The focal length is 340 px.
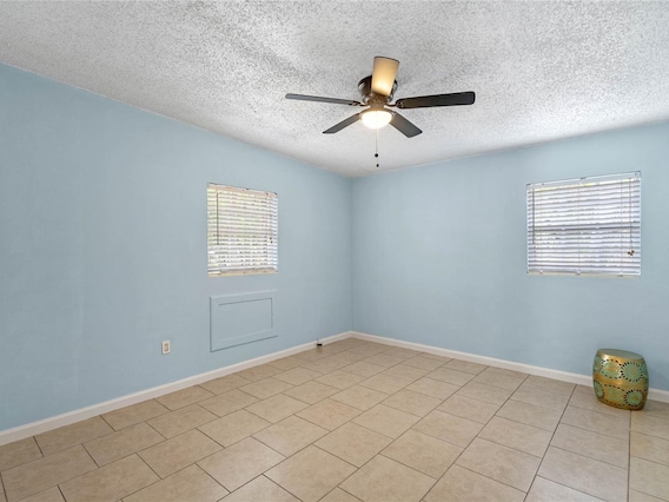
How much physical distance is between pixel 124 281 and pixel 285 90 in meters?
2.13

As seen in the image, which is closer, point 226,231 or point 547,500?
point 547,500

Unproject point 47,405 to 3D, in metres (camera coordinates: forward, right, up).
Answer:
(2.53, -2.16, -1.16)

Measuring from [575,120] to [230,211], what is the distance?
3.58m

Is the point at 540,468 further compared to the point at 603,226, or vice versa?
the point at 603,226

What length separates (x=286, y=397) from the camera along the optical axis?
3.20 m

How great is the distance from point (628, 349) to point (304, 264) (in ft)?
12.1

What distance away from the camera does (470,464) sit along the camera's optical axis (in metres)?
2.17

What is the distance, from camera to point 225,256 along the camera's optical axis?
3.80 m

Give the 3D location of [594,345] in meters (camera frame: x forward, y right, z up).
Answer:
(3.44, 2.65, -0.97)

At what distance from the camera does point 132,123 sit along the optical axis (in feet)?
9.97

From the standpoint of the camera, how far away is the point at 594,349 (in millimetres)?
3440

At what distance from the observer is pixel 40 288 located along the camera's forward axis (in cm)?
251

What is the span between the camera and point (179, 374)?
11.0ft

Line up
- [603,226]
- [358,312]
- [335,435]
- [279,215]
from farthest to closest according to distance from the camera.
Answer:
1. [358,312]
2. [279,215]
3. [603,226]
4. [335,435]

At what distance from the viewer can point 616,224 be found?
3.35 m

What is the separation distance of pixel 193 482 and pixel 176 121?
121 inches

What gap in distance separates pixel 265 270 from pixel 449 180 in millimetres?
2690

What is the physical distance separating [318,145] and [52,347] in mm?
3116

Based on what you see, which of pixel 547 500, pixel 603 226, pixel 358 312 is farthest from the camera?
pixel 358 312

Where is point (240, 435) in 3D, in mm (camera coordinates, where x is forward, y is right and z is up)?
(2523, -703, -1379)

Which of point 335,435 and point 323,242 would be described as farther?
point 323,242

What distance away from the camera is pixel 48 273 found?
100 inches
